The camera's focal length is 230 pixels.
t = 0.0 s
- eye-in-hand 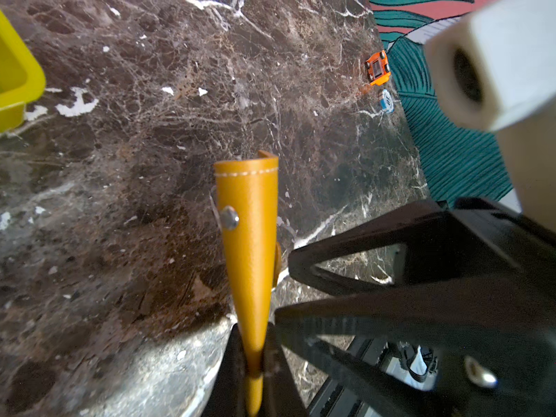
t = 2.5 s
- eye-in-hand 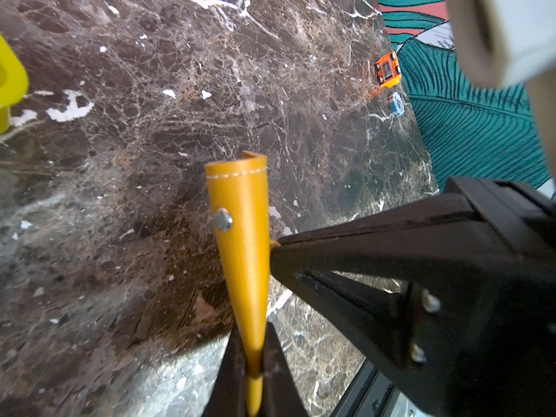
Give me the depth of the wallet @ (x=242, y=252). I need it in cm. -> 7.0
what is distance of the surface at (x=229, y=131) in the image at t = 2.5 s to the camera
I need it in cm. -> 17.8
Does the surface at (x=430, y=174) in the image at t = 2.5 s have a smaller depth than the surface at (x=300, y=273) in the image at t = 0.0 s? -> No
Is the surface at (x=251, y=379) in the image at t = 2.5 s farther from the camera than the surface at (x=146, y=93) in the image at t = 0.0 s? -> No
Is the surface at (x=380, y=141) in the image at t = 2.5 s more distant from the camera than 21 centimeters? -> Yes
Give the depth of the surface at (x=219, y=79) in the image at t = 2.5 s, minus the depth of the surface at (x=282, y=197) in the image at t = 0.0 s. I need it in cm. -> -4.3
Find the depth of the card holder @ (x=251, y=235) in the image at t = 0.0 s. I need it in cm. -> 7.0
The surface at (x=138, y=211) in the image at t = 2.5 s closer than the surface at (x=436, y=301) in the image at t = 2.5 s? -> No
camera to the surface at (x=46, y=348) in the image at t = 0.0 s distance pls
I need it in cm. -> 9.8
